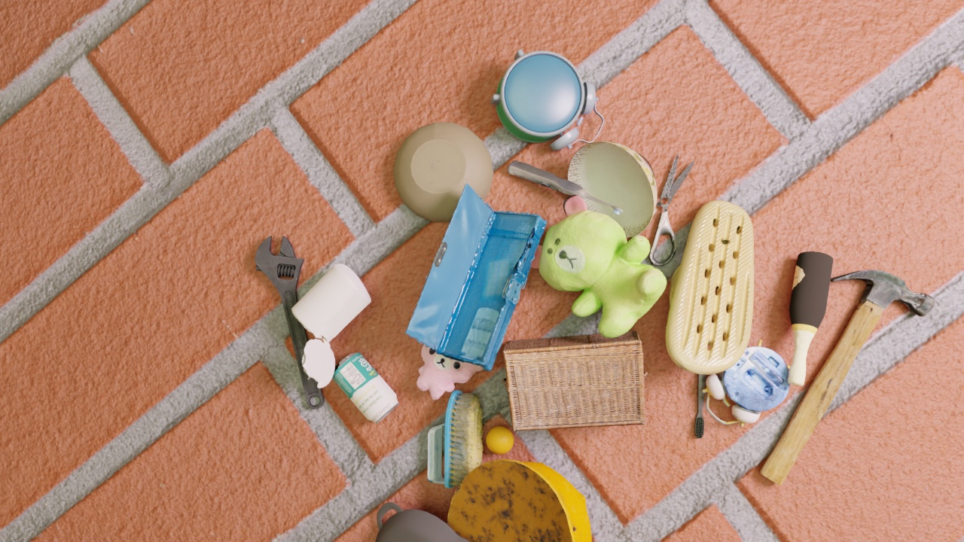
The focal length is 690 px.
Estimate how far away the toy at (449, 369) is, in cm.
100.6
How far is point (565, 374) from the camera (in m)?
0.902
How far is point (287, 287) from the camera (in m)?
1.044
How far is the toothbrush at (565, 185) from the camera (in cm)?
98.9
